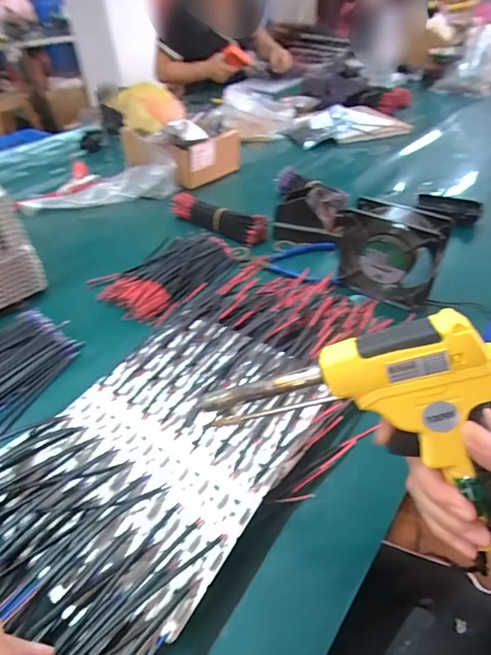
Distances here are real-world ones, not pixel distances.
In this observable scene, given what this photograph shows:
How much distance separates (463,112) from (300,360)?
130.4 cm

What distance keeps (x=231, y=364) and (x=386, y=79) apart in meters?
1.351

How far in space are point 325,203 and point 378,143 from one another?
586mm

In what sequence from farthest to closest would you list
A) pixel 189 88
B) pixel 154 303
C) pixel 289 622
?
1. pixel 189 88
2. pixel 154 303
3. pixel 289 622

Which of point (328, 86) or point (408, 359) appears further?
point (328, 86)

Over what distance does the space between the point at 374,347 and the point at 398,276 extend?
31.0 centimetres

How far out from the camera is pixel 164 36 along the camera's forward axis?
1.588 meters

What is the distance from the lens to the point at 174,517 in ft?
0.929

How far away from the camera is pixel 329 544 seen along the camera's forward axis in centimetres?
30.5

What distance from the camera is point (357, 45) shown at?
6.820 feet

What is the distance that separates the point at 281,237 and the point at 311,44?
1.539m

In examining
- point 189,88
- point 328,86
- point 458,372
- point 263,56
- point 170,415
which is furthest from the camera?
point 263,56

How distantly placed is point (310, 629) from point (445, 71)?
1.799 meters

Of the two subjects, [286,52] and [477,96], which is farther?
[286,52]

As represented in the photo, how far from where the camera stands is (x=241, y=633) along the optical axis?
269 millimetres

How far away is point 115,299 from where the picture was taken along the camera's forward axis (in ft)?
1.742

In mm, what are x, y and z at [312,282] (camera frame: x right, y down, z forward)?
(96, -63, 546)

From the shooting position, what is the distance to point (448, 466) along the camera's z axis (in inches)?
8.70

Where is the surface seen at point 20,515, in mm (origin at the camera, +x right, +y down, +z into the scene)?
(-159, 133, 271)

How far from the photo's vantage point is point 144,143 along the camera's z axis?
774 mm

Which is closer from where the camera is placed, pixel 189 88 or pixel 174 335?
pixel 174 335

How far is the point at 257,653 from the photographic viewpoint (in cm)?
26.0

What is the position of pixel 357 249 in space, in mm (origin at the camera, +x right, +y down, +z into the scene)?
(149, -104, 511)
